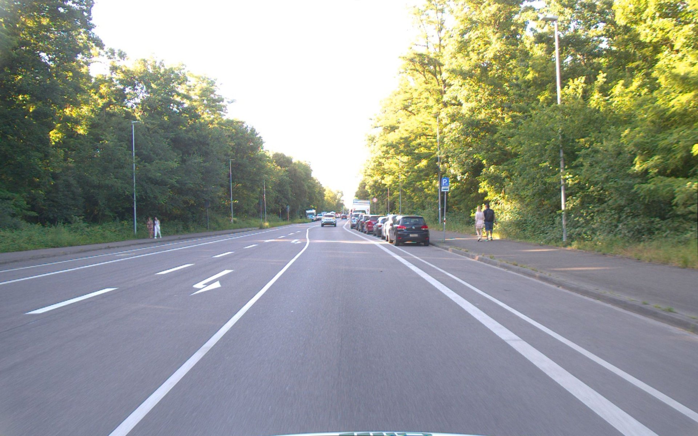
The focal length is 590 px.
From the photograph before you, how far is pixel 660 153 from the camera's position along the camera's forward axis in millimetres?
19076

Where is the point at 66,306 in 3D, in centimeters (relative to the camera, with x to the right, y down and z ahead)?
(-492, 149, 1001)

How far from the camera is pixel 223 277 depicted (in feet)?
47.3

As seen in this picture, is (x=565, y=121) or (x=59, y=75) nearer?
(x=565, y=121)

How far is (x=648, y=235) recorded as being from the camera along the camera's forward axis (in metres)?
18.2

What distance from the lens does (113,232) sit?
41.7 meters

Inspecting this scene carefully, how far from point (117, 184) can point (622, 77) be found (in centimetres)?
3381

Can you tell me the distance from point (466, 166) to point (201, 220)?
115 feet

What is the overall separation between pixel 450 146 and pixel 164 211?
29.8 meters

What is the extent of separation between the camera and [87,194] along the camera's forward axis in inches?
1818

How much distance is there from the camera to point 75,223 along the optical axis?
4104 cm

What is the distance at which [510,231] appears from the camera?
1187 inches

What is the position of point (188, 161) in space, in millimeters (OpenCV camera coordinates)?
(-14790, -4519, 52345)

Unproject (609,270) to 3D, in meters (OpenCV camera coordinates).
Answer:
(6.19, 1.30, 14.25)

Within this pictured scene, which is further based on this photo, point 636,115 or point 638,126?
point 636,115

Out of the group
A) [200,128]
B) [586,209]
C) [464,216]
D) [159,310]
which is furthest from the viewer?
[200,128]

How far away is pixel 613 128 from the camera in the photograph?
65.3 ft

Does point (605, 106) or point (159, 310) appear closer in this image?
point (159, 310)

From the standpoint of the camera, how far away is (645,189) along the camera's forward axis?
53.2 feet

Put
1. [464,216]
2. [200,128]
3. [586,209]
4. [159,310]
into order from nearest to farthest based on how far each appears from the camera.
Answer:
[159,310], [586,209], [464,216], [200,128]

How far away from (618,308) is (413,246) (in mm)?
18289

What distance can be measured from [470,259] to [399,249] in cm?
556

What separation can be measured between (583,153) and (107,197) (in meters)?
34.8
